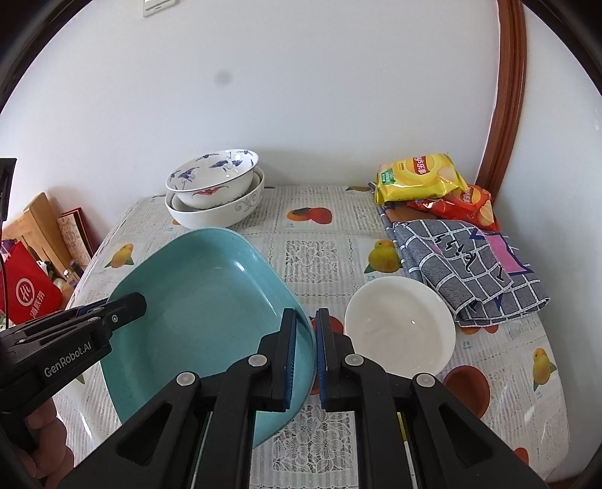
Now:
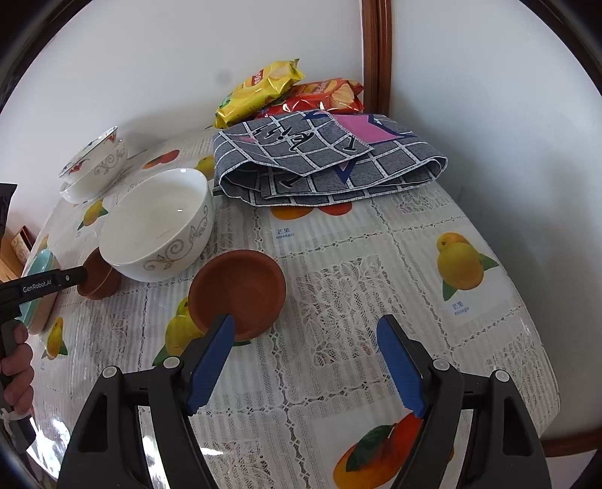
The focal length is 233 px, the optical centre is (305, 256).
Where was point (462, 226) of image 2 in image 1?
[544, 343]
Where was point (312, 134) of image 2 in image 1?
[475, 255]
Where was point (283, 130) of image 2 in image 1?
[458, 246]
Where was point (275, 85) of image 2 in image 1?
[444, 187]
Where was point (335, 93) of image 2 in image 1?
[482, 209]
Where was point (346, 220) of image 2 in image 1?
[496, 337]
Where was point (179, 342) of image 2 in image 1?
hidden
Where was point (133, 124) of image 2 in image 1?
[263, 153]
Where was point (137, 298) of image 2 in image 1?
hidden
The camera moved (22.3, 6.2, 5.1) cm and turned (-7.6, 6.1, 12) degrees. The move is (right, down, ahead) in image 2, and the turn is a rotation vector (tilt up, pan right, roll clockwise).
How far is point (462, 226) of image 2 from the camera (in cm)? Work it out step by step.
Same point in image 1: (544, 343)
Lens distortion: too large to triangulate
Estimated depth: about 20.9 cm
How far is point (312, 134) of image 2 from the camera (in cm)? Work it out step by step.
Same point in image 1: (475, 255)
Lens distortion: too large to triangulate
Estimated depth: about 27.4 cm
